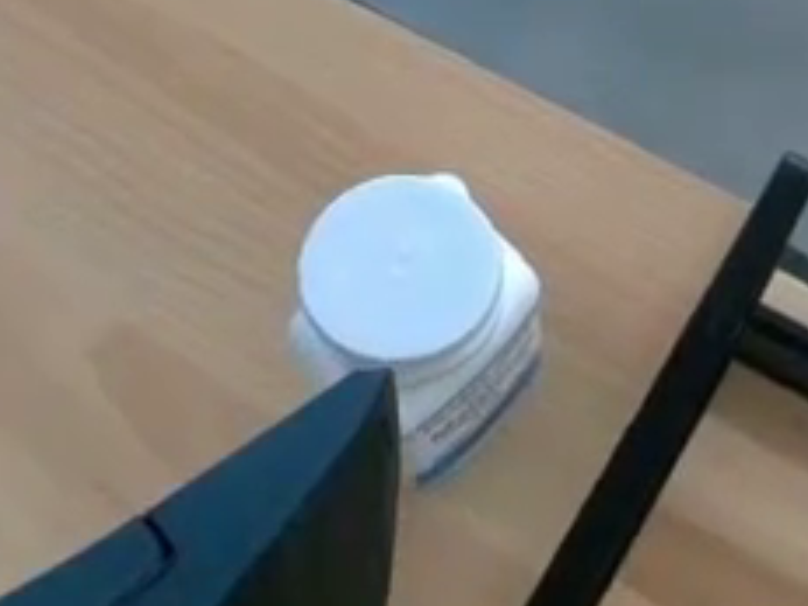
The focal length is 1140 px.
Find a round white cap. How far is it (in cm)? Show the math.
Position in the image: (400, 267)
Edge pixels: (299, 269), (501, 269)
Apparent size = 501 − 299 = 202 px
True size ≈ 3.9 cm
Distance = focal length × true size / apparent size = 1140 × 3.9 / 202 = 22.0 cm
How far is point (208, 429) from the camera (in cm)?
28.9
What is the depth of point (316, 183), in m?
0.318
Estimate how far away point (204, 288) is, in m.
0.304
